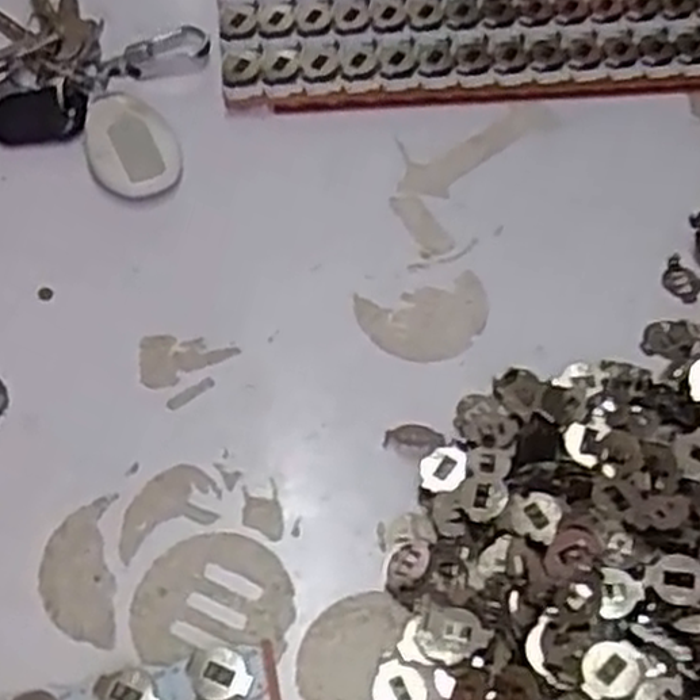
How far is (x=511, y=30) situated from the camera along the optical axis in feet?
1.580

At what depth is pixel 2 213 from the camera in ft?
1.422

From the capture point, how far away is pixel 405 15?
19.20 inches

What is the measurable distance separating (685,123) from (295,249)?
0.195 meters

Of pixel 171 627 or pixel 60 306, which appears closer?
pixel 171 627

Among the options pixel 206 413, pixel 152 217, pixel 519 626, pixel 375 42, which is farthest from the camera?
pixel 375 42

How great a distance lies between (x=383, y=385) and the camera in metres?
0.399

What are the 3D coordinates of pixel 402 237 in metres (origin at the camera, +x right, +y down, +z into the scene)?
(0.022, -0.048, 0.431)

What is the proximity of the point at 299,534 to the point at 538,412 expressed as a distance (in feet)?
0.325

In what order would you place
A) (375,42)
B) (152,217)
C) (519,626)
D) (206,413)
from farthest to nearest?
1. (375,42)
2. (152,217)
3. (206,413)
4. (519,626)

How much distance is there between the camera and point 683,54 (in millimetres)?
476

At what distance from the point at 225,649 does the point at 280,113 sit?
24.6 cm

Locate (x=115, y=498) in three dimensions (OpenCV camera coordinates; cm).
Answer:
(-8.4, 5.4, 37.3)

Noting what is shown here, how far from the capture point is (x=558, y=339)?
0.406 meters

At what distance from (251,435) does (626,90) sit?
0.806 ft

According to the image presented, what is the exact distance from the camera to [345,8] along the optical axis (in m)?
0.491

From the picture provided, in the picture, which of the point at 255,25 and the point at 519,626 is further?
the point at 255,25

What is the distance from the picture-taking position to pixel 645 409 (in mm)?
369

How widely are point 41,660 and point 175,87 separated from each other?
0.860 feet

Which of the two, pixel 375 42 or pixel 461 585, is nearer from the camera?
pixel 461 585

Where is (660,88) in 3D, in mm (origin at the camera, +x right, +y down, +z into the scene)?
(147, -124, 475)

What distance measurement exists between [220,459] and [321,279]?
89 millimetres

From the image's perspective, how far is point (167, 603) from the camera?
0.353 meters
